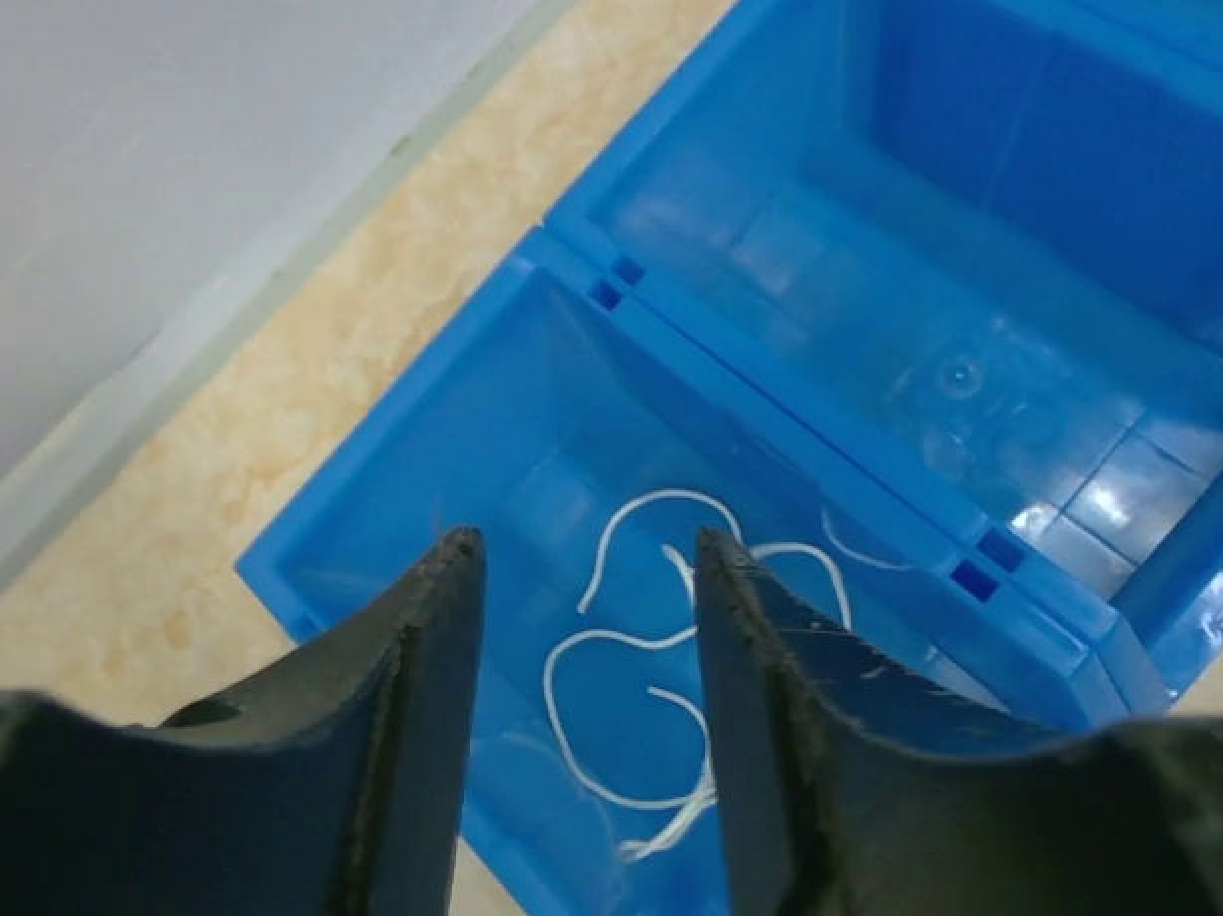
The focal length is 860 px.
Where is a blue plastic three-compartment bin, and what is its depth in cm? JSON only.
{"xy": [957, 297], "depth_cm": 35.1}
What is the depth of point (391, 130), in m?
0.456
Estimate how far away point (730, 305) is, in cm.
37.4
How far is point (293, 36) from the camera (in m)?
0.391
